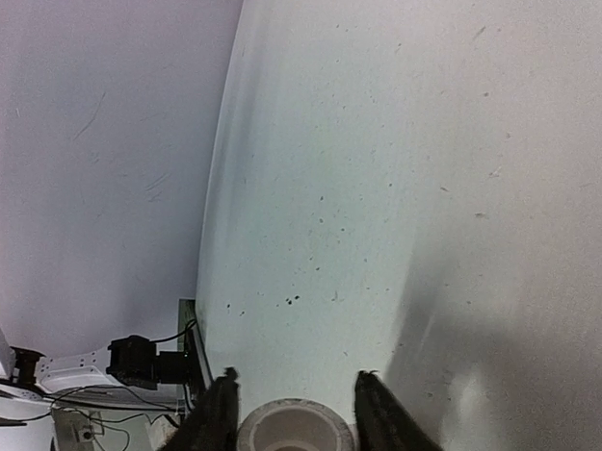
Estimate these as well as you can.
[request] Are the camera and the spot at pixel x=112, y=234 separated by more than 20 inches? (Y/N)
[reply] Y.
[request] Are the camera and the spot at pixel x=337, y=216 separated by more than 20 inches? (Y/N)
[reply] N.
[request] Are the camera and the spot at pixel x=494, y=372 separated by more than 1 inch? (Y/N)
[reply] Y.
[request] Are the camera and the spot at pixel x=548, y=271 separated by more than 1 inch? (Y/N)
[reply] Y.
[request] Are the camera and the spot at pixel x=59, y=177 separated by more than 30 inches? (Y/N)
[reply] N.
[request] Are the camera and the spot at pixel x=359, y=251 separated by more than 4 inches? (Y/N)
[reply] Y.
